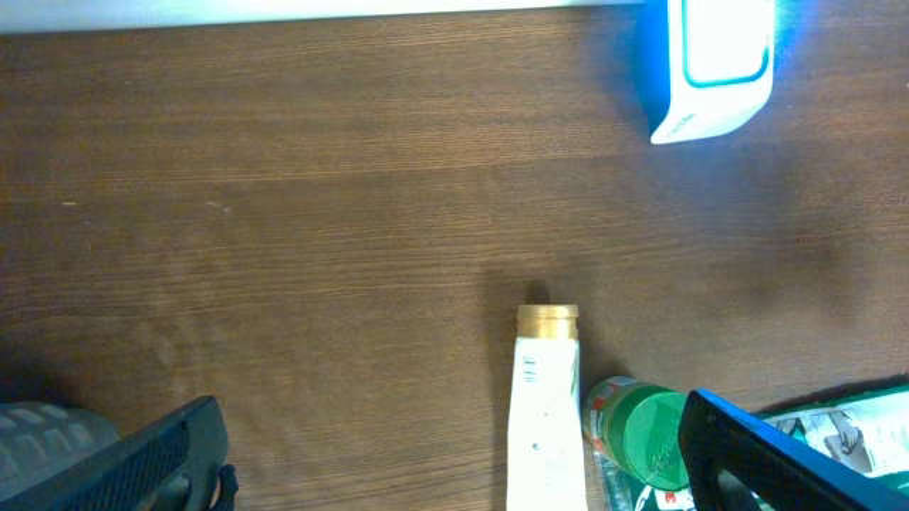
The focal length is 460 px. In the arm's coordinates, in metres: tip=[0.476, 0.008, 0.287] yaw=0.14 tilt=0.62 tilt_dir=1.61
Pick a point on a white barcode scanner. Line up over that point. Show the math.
White barcode scanner: pixel (705, 37)
Spot straight below the gripper: (430, 352)
Offset right in the image ~ 0.208 m
Offset up in the image ~ 0.245 m
Image right, in the arm's axes = (cos(yaw), sin(yaw)) = (cos(0.14), sin(0.14)) = (0.990, 0.140)
Image up, in the arm's axes = (-sin(yaw), cos(yaw)) = (-0.140, 0.990)
Move = offset right * image right + offset up * image up = 0.208 * (0.990, 0.140) + 0.245 * (-0.140, 0.990) = (0.172, 0.272) m
New position = tip + move = (0.476, 0.008) + (0.172, 0.272) = (0.648, 0.280) m
Distance to move = sqrt(0.172**2 + 0.272**2) = 0.322 m
Lined up already (within 0.02 m)? 0.322 >= 0.02, so no
